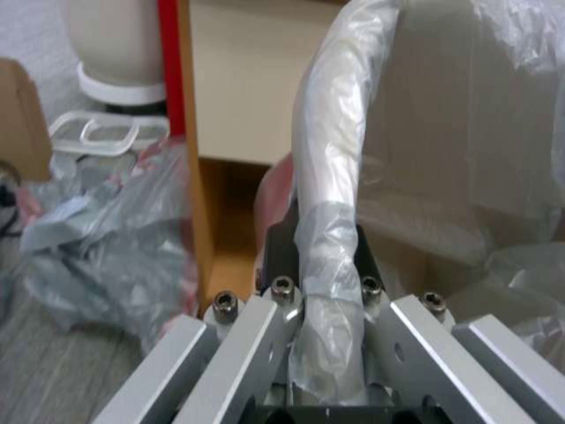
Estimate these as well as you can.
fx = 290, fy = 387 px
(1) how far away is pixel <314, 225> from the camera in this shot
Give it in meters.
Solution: 0.105
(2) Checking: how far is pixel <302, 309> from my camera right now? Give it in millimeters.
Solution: 96
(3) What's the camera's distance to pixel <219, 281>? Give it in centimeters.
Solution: 49.9
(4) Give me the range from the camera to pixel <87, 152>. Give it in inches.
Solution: 31.0
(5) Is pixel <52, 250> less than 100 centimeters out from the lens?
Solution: Yes.
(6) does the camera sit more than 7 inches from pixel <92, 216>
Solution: Yes.
